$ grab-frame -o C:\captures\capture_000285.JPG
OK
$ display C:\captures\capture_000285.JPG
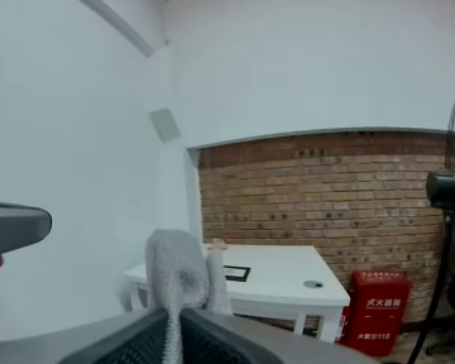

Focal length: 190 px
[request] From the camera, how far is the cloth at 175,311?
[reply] Roughly 8.8 centimeters.
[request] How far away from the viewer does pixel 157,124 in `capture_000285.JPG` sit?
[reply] Estimated at 119.3 centimeters.
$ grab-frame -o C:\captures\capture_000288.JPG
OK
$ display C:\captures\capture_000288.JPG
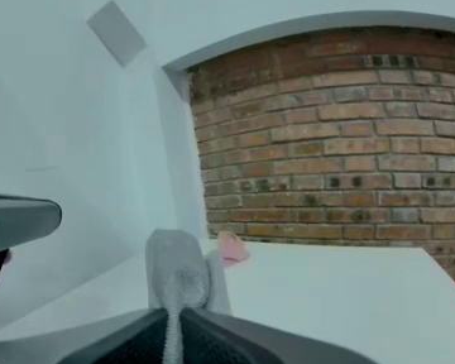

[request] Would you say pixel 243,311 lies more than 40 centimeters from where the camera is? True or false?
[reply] False
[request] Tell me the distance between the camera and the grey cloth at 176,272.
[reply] 10.4 centimeters.
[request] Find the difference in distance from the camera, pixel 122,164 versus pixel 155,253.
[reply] 49.2 centimeters more distance.
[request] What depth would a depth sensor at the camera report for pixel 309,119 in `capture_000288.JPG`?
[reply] Its depth is about 67.2 centimeters.
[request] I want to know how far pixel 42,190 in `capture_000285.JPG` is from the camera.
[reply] Approximately 42.8 centimeters.
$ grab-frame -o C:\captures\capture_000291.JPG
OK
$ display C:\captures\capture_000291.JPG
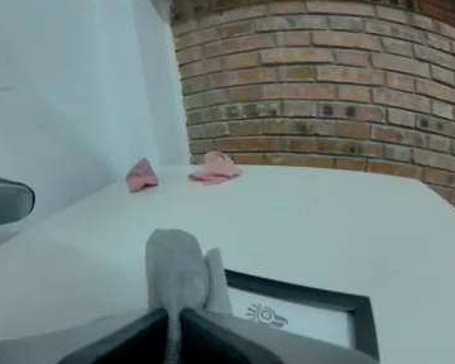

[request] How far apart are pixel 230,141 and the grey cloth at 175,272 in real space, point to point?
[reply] I'd say 65.9 centimeters.
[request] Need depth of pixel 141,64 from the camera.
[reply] I'd say 50.8 centimeters.
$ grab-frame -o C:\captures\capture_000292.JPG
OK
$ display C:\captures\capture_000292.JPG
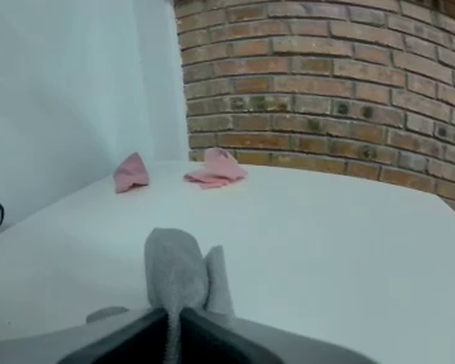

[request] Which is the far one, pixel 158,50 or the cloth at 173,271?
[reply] Pixel 158,50 is the more distant one.
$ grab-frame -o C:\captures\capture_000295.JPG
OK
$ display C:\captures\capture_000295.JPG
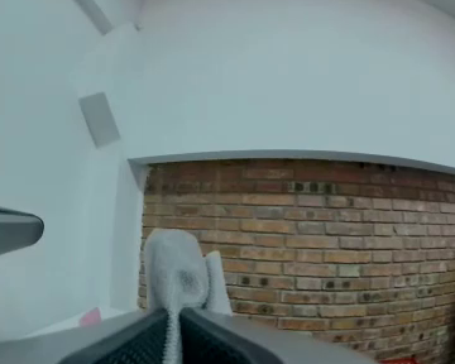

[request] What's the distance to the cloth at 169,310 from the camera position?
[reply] The cloth at 169,310 sits about 8.7 centimeters away.
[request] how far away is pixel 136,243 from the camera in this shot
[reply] Roughly 79.2 centimeters from the viewpoint.
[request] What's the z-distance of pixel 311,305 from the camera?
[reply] Somewhere near 70.7 centimeters.
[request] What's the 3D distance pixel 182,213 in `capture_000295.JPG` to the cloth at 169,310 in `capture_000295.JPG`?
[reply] About 78.4 centimeters apart.
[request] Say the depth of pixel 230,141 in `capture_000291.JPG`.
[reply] I'd say 72.9 centimeters.
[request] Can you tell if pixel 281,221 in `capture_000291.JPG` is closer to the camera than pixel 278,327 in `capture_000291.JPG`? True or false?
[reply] False
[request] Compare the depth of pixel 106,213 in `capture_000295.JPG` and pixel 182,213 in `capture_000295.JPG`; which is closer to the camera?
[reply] It's pixel 106,213 in `capture_000295.JPG`.
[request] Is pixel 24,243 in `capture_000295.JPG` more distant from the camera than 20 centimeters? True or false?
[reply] False
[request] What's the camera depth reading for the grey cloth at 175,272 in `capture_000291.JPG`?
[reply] 10.5 centimeters, roughly.
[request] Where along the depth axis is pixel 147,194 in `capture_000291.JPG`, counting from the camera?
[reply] Approximately 36.5 centimeters.
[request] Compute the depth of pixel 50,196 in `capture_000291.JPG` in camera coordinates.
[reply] Pixel 50,196 in `capture_000291.JPG` sits about 34.1 centimeters away.
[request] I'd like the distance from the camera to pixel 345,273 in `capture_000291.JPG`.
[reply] 15.8 centimeters from the camera.
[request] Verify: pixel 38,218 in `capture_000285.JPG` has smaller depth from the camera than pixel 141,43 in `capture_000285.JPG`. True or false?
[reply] True
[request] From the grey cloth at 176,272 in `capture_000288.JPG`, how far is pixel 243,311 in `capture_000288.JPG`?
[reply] The distance is about 23.2 centimeters.
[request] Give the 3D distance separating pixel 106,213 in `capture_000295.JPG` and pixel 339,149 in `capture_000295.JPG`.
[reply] Best guess: 95.0 centimeters.
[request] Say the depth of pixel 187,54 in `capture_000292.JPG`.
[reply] It's 60.3 centimeters away.
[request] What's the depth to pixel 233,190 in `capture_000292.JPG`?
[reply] Somewhere near 32.7 centimeters.
